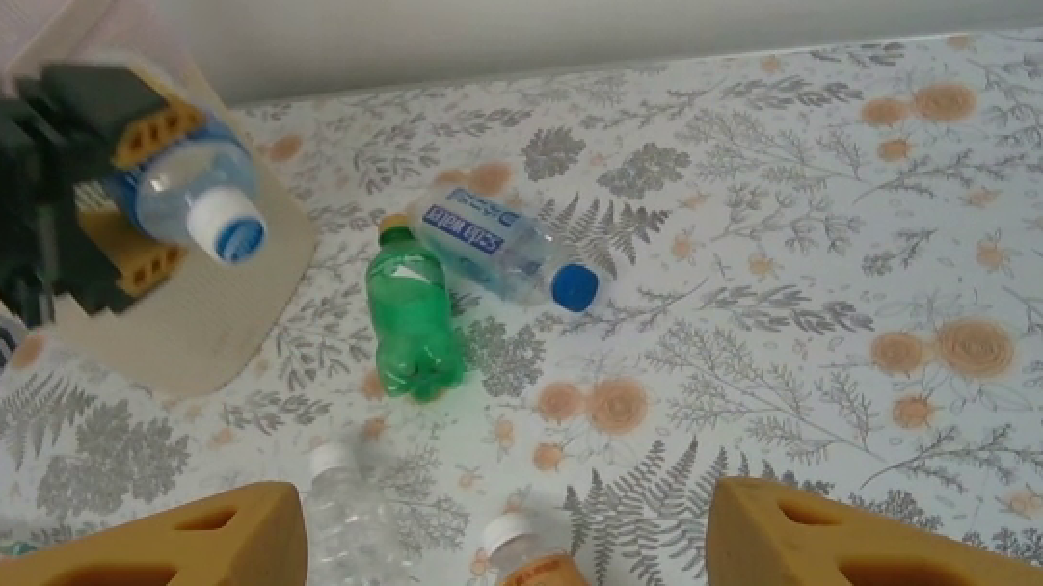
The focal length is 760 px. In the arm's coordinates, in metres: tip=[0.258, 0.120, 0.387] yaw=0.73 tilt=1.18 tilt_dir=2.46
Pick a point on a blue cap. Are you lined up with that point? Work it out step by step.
Blue cap: pixel (573, 286)
Spot straight below the gripper: below the image
Offset right in the image: about -0.071 m
Offset up in the image: about 0.281 m
Image right, in the arm's axes = (cos(yaw), sin(yaw)) = (cos(0.73), sin(0.73)) = (0.745, 0.667)
Image up, in the arm's axes = (-sin(yaw), cos(yaw)) = (-0.667, 0.745)
Move = offset right * image right + offset up * image up = -0.071 * (0.745, 0.667) + 0.281 * (-0.667, 0.745) = (-0.240, 0.162) m
Goal = tip + move = (0.258, 0.120) + (-0.240, 0.162) = (0.018, 0.282) m
Distance to move = sqrt((-0.240)^2 + 0.162^2) = 0.290 m
Lined up (within 0.02 m)? 0.290 >= 0.02, so no
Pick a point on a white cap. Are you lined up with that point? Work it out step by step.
White cap: pixel (226, 224)
Spot straight below the gripper: below the image
Offset right in the image: about -0.176 m
Offset up in the image: about 0.192 m
Image right, in the arm's axes = (cos(yaw), sin(yaw)) = (cos(0.73), sin(0.73)) = (0.745, 0.667)
Image up, in the arm's axes = (-sin(yaw), cos(yaw)) = (-0.667, 0.745)
Move = offset right * image right + offset up * image up = -0.176 * (0.745, 0.667) + 0.192 * (-0.667, 0.745) = (-0.259, 0.026) m
Goal = tip + move = (0.258, 0.120) + (-0.259, 0.026) = (-0.001, 0.146) m
Distance to move = sqrt((-0.259)^2 + 0.026^2) = 0.260 m
Lined up (within 0.02 m)? 0.260 >= 0.02, so no
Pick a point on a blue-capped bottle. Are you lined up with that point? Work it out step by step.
Blue-capped bottle: pixel (187, 195)
Spot straight below the gripper: below the image
Offset right in the image: about -0.195 m
Offset up in the image: about 0.208 m
Image right, in the arm's axes = (cos(yaw), sin(yaw)) = (cos(0.73), sin(0.73)) = (0.745, 0.667)
Image up, in the arm's axes = (-sin(yaw), cos(yaw)) = (-0.667, 0.745)
Move = offset right * image right + offset up * image up = -0.195 * (0.745, 0.667) + 0.208 * (-0.667, 0.745) = (-0.284, 0.025) m
Goal = tip + move = (0.258, 0.120) + (-0.284, 0.025) = (-0.026, 0.145) m
Distance to move = sqrt((-0.284)^2 + 0.025^2) = 0.285 m
Lined up (within 0.02 m)? 0.285 >= 0.02, so no
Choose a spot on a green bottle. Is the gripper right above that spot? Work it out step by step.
Green bottle: pixel (419, 359)
Spot straight below the gripper: below the image
Offset right in the image: about -0.180 m
Offset up in the image: about 0.239 m
Image right, in the arm's axes = (cos(yaw), sin(yaw)) = (cos(0.73), sin(0.73)) = (0.745, 0.667)
Image up, in the arm's axes = (-sin(yaw), cos(yaw)) = (-0.667, 0.745)
Move = offset right * image right + offset up * image up = -0.180 * (0.745, 0.667) + 0.239 * (-0.667, 0.745) = (-0.294, 0.058) m
Goal = tip + move = (0.258, 0.120) + (-0.294, 0.058) = (-0.036, 0.178) m
Distance to move = sqrt((-0.294)^2 + 0.058^2) = 0.300 m
Lined up (within 0.02 m)? 0.300 >= 0.02, so no
